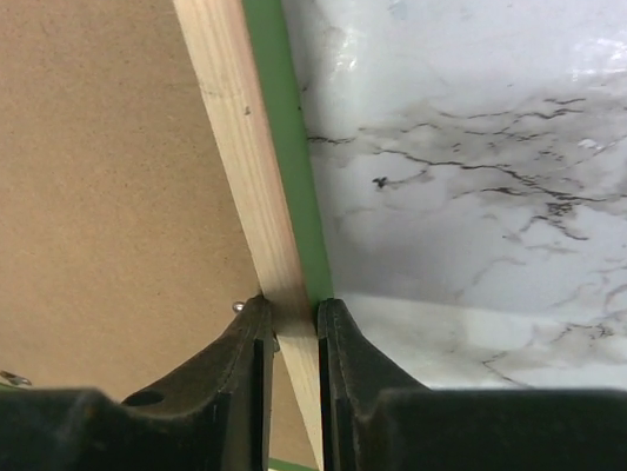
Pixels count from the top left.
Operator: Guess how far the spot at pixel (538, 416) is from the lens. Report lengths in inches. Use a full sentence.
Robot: Looking through the camera, the spot at pixel (538, 416) is about 1.2 in away.
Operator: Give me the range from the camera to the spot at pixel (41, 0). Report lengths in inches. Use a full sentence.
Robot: The spot at pixel (41, 0) lies at roughly 4.7 in from the camera.
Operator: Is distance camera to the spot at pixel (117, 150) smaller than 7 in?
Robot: Yes.
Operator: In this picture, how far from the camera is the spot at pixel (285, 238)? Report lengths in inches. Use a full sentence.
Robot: The spot at pixel (285, 238) appears at a camera distance of 4.9 in.
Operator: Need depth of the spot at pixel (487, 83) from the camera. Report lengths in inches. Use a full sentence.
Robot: The spot at pixel (487, 83) appears at a camera distance of 4.0 in.
